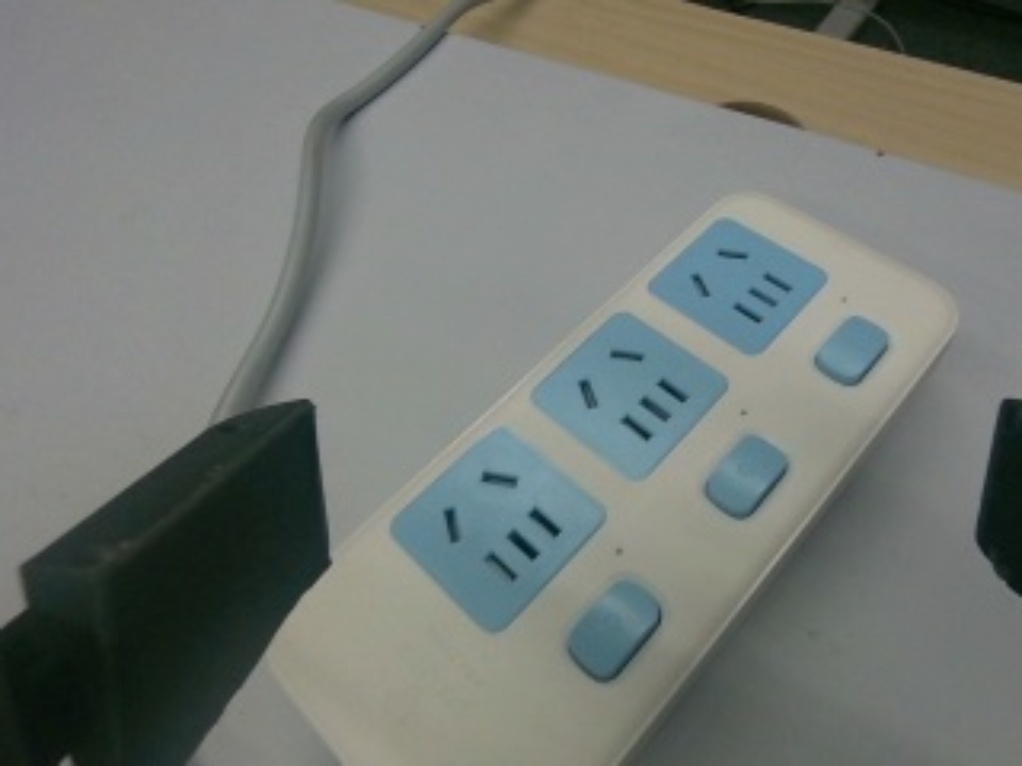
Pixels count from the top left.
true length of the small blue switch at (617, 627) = 2 cm
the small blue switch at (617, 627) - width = 1 cm
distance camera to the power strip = 13 cm
